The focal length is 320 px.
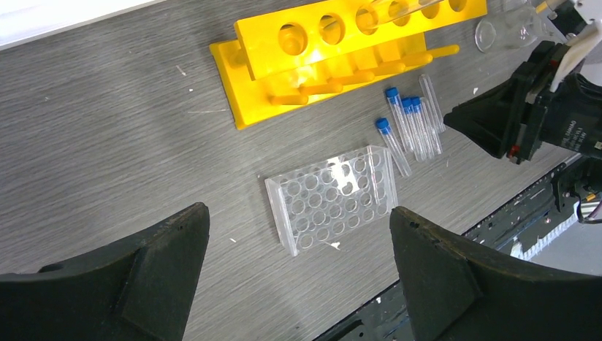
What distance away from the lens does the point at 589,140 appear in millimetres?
258

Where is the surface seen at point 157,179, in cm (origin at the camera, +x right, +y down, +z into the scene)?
(-12.7, 0.8, 28.0)

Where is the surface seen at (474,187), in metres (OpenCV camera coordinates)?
(0.252, 0.024, 0.454)

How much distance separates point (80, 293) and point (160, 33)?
25.3 centimetres

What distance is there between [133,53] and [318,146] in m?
0.19

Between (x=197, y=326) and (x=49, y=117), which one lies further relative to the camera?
(x=197, y=326)

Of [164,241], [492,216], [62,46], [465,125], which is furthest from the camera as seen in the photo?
[492,216]

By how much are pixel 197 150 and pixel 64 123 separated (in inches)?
4.02

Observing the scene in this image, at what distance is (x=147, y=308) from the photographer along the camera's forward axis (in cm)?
9.1

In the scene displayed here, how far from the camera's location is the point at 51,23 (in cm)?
22.2

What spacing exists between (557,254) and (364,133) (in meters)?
0.50

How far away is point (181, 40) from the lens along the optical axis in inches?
10.60

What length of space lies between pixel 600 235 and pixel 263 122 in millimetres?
744

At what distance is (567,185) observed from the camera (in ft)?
1.76

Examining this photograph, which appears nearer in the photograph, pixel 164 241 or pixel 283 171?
pixel 164 241

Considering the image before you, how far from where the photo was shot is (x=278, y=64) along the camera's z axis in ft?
0.70

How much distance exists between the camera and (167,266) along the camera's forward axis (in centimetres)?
10.3

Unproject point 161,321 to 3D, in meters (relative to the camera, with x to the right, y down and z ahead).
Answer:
(-0.044, 0.048, 0.100)

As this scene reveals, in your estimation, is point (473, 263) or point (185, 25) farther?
point (185, 25)

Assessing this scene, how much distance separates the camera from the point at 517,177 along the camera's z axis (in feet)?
1.62

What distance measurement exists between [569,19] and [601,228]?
621 mm

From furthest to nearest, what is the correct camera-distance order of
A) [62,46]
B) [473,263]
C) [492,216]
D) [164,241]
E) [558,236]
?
1. [558,236]
2. [492,216]
3. [62,46]
4. [164,241]
5. [473,263]

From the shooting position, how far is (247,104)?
287mm
